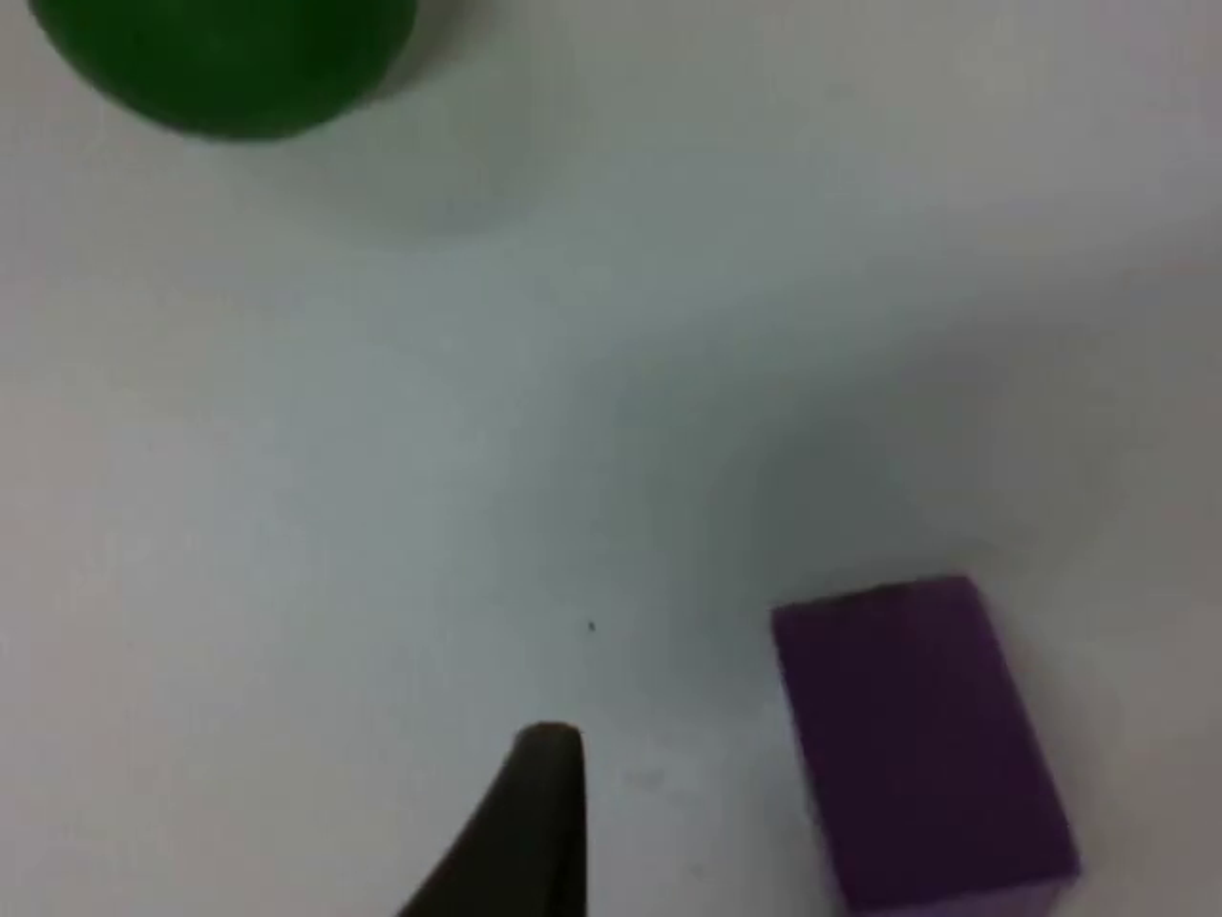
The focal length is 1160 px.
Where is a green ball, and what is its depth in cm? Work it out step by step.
Position in the image: (218, 67)
Edge pixels: (77, 69), (386, 69)
Size in pixels = 386 - 77 = 309 px
Actual size ≈ 3.3 cm
Distance from the camera = focal length * actual size / size in pixels = 1160 * 3.3 / 309 = 12.4 cm
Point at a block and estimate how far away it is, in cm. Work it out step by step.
Position in the image: (927, 768)
Edge pixels: (813, 788), (1032, 730)
Size in pixels = sqrt((1032 - 813)^2 + (788 - 730)^2) = 227 px
Actual size ≈ 2.9 cm
Distance from the camera = focal length * actual size / size in pixels = 1160 * 2.9 / 227 = 14.8 cm
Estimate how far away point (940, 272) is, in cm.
15.5
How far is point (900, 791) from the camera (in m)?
0.145
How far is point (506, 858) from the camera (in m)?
0.089
